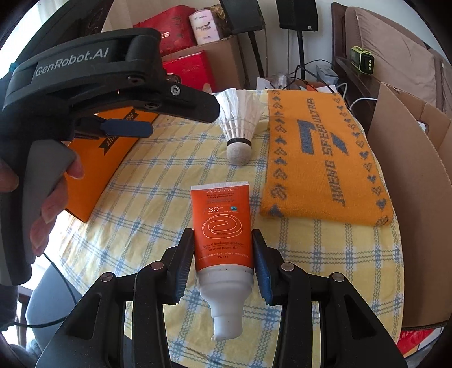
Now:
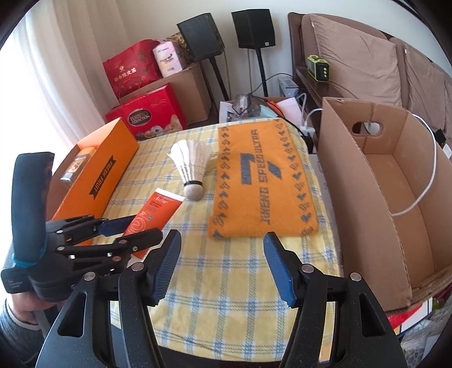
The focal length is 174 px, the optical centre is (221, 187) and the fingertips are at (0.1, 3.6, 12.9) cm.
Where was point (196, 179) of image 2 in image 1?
[245, 137]
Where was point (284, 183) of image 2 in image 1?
[352, 160]
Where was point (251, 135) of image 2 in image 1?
[306, 104]
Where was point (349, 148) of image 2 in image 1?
[414, 138]
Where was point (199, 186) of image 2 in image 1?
[248, 146]
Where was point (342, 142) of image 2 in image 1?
[405, 131]
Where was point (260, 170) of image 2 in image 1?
[324, 141]
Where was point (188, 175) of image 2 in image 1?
[234, 130]
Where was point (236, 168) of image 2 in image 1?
[294, 134]
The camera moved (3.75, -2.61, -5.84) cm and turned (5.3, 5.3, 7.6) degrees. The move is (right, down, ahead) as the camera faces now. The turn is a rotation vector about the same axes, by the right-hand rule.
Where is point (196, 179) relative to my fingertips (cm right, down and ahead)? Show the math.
In image 1: (245, 137)
Lens distortion: small
With the camera's turn undone = (245, 137) rotated by (-5.3, -5.3, -7.6) degrees = (223, 153)
Parallax in x = 223 - 196 = 27 px
Pixels from centre = 223 - 221 = 2 px
Depth = (focal length * move right - pixels from centre * move ahead) / parallax = (174 * 3.75 - 2 * (-5.84)) / 27 = (652.5 - (-11.68)) / 27 = 664.18 / 27 = 24.6 cm
Right of the camera = (x - centre x) * depth / focal length = (196 - 221) * 24.6 / 174 = -3.5 cm
Down from the camera = (y - centre y) * depth / focal length = (179 - 187) * 24.6 / 174 = -1.1 cm
From the fingertips = (right, down, depth) - fingertips = (-3.5, -1.1, 24.6) - (0.1, 3.6, 12.9) = (-3.6, -4.7, 11.7) cm
Between the fingers? no
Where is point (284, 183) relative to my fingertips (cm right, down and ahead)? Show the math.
In image 1: (352, 160)
Lens distortion: too large to triangulate
Estimated depth: about 21.8 cm
Right of the camera: about 8.3 cm
Down from the camera: about -0.6 cm
From the fingertips = (right, down, depth) - fingertips = (8.3, -0.6, 21.8) - (0.1, 3.6, 12.9) = (8.2, -4.2, 8.9) cm
Between the fingers? no
